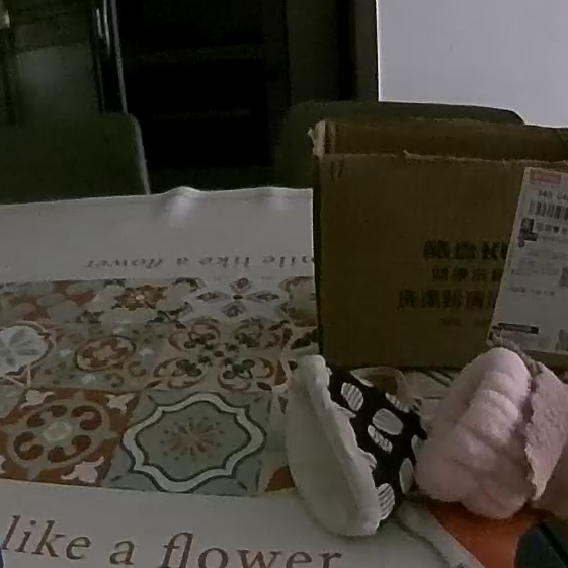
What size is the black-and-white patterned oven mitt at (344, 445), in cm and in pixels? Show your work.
Real size ≈ 7.8 cm
Endpoints: (312, 513), (373, 386)
Size in pixels = √((373 − 312)² + (513 − 386)²) = 141 px
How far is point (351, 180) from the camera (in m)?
0.367
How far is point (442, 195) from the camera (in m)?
0.363
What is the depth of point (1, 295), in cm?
59.7
